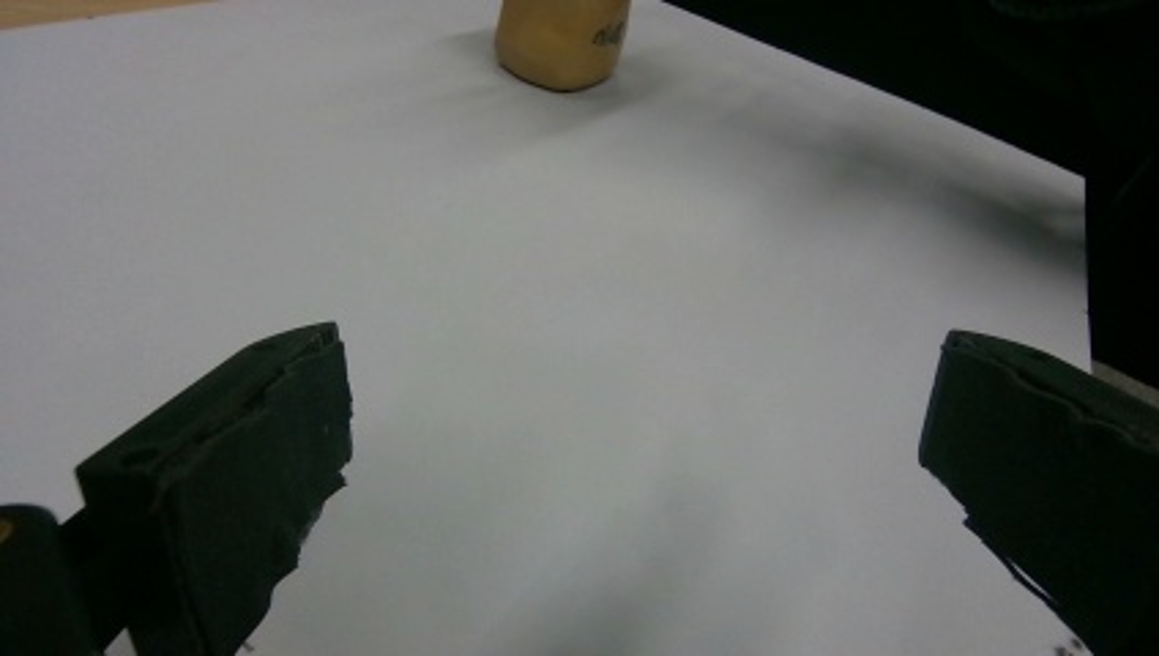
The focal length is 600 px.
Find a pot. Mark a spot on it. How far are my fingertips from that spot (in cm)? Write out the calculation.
Where the fingertips would meet: pixel (630, 367), depth ≈ 11.4 cm
Pot: pixel (561, 42), depth ≈ 33.8 cm
Forward = object depth − fingertip depth = 33.8 − 11.4 = 22.4 cm
Right of the fingertips ≈ -2.0 cm
Down from the fingertips ≈ -17.1 cm
Distance = √(forward² + right² + down²) = √(22.4² + (-2.0)² + (-17.1)²) = 28.3 cm
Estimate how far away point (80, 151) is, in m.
0.233
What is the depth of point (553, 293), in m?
0.230
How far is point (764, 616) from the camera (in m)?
0.156
